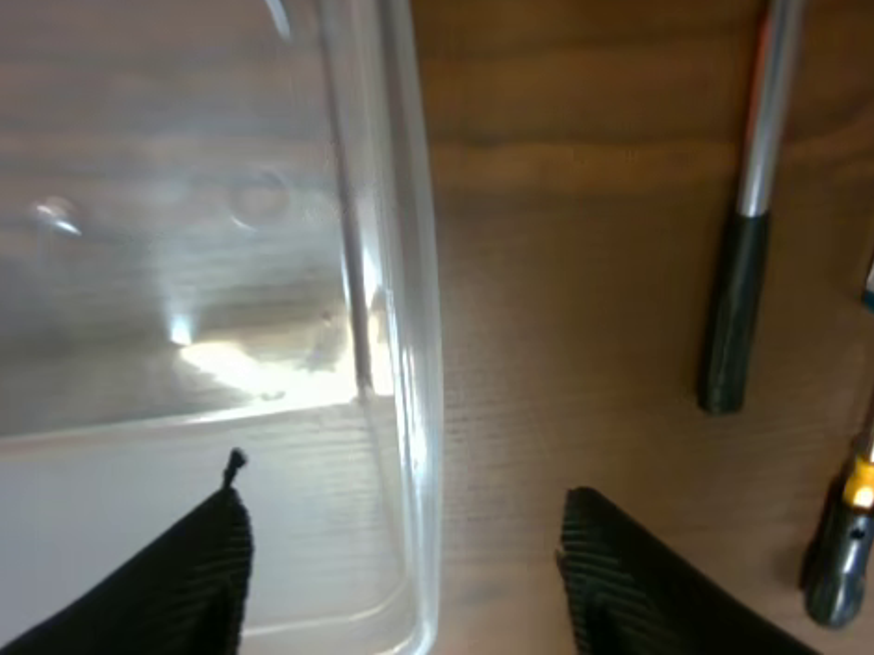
| the screwdriver seen at (839, 552) position wrt fingertips | Right 8 in, then down 5 in, then forward 5 in |
| axial distance tip to the container seen at (125, 258) | 4 in |
| the container seen at (125, 258) offset from gripper (L/R) | Left 4 in |
